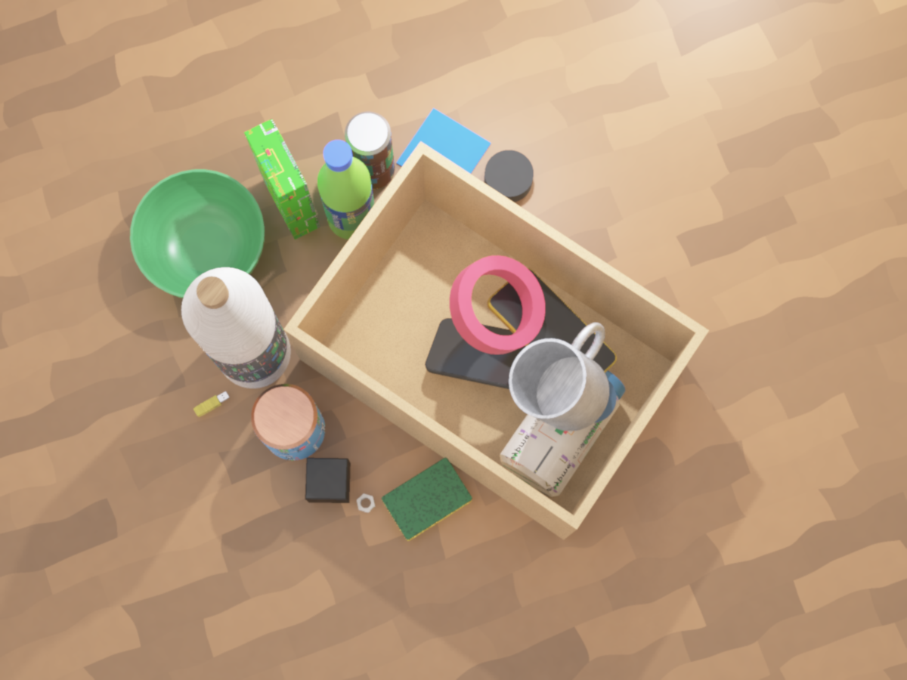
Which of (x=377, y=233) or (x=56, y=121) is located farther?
(x=56, y=121)

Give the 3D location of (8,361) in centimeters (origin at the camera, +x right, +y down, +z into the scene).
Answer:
(-53.3, 2.6, 168.1)

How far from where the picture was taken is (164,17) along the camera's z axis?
177.2 centimetres

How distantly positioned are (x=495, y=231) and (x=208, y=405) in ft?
1.30

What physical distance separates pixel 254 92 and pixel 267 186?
0.15 metres

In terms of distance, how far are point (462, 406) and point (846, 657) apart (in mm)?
531

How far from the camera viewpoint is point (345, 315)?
1.69m

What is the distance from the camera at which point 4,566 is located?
1.63 metres

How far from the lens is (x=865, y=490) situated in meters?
1.65

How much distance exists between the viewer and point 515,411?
1.67 metres

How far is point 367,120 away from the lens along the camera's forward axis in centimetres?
160.4

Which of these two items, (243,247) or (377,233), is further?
(243,247)

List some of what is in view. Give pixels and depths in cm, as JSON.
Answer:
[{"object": "plug", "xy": [210, 404], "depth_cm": 166.0}, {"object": "box", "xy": [283, 178], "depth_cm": 155.0}]

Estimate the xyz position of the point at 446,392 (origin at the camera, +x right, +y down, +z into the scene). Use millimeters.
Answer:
(-9, 63, 1673)

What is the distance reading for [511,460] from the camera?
1585 mm

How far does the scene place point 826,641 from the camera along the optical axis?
1.62 m

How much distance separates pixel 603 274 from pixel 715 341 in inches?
8.87
